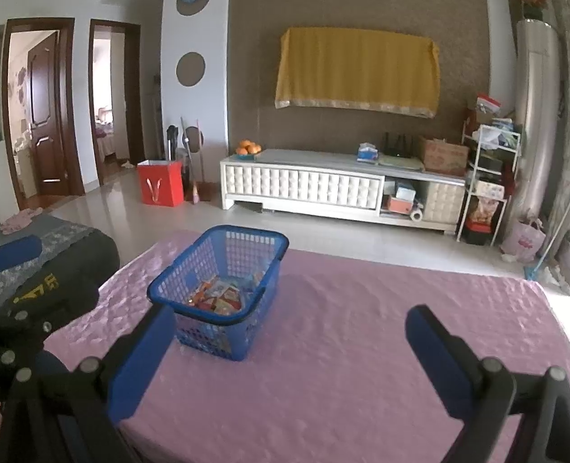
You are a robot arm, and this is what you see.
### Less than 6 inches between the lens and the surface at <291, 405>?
Nope

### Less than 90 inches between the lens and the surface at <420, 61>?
Yep

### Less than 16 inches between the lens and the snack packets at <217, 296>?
Nope

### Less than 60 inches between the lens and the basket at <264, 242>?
Yep

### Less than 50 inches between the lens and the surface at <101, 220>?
Nope

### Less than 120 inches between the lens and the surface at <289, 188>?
Yep

